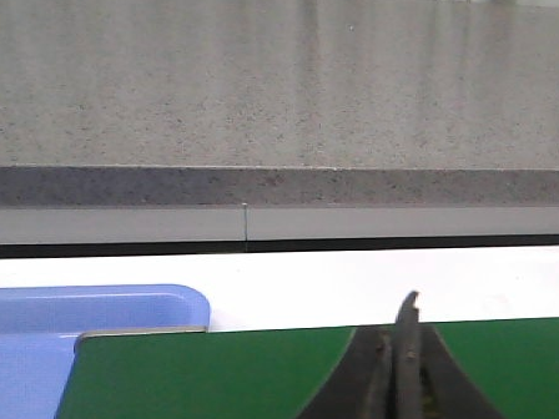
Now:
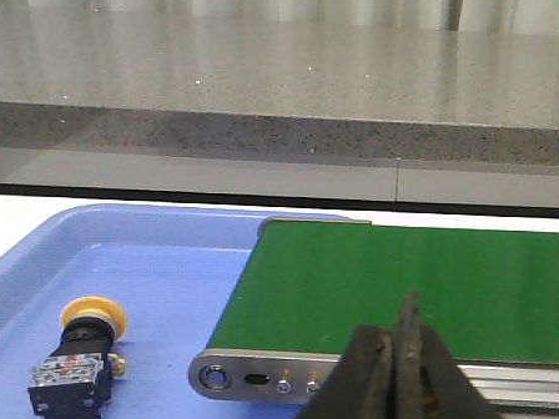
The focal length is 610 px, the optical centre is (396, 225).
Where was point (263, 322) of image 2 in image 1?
out of view
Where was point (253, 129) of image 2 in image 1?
[69, 181]
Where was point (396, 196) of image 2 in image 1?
[246, 235]
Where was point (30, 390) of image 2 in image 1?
out of view
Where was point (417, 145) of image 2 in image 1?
[263, 189]
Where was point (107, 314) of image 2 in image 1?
out of view
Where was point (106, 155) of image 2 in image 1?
out of view
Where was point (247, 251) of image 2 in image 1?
[71, 335]
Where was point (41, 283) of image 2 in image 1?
out of view
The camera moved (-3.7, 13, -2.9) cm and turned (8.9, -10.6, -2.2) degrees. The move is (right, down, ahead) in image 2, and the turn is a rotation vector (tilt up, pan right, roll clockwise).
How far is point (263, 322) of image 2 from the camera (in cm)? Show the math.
In image 1: out of view, so can't triangulate
Estimated depth ≈ 32.3 cm
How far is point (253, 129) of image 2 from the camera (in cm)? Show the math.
In image 1: (69, 181)
Lens distortion: small
Corrected for the turn = (69, 181) rotated by (-8.9, 10.6, 2.2) degrees = (203, 266)
Parallax in y = 266 − 129 = 137 px
Pixels from centre = 266 − 225 = 41 px
Depth = (focal length × move down − pixels from centre × move ahead) / parallax = (610 × 13 − 41 × (-2.9)) / 137 = (7930 − (-118.9)) / 137 = 8048.9 / 137 = 58.8 cm
